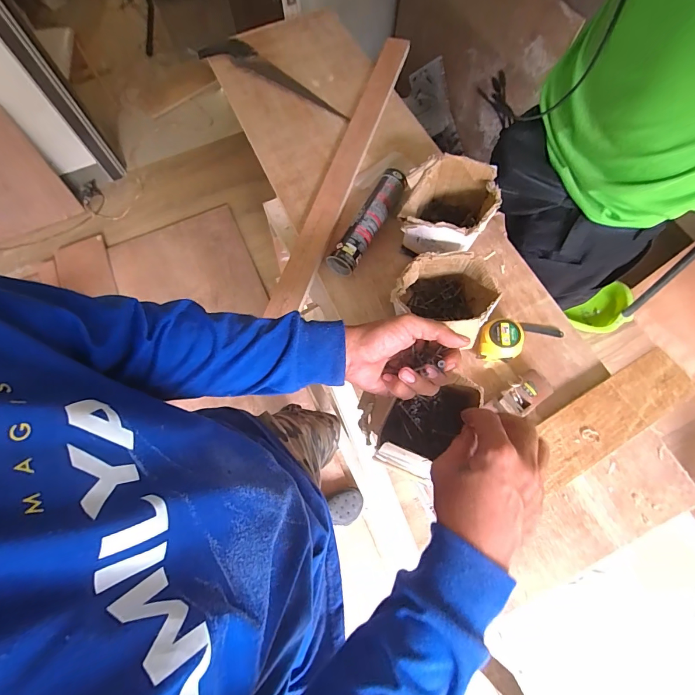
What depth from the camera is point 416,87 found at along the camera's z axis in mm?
1680

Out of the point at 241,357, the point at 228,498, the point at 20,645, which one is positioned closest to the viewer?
the point at 20,645

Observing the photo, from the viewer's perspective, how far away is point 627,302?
1.49 m

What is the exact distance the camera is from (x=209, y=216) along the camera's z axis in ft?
6.21

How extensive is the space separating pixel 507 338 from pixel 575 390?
0.12 meters

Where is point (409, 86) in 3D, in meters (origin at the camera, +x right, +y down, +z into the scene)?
(0.290, -1.218, 1.741)

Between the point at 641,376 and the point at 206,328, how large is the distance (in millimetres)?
593

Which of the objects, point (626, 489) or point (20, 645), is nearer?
point (20, 645)

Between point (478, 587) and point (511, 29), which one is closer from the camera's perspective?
point (478, 587)

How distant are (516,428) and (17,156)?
2195mm

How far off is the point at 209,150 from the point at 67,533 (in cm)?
228.4

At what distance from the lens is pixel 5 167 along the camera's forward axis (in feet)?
5.24

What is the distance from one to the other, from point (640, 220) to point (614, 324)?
105.6 centimetres

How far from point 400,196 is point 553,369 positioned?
15.40 inches

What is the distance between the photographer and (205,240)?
173.2cm

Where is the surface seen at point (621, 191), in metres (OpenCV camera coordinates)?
(0.426, -0.243, 0.580)

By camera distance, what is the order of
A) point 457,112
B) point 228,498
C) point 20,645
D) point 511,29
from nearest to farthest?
point 20,645 < point 228,498 < point 511,29 < point 457,112

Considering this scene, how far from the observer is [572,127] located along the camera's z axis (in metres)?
0.61

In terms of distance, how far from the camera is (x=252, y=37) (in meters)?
0.91

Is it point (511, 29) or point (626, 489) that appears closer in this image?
point (626, 489)

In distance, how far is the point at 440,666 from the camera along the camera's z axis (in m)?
0.26

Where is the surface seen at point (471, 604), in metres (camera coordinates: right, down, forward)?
(0.087, 0.181, 0.263)

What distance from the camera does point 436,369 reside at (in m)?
0.39
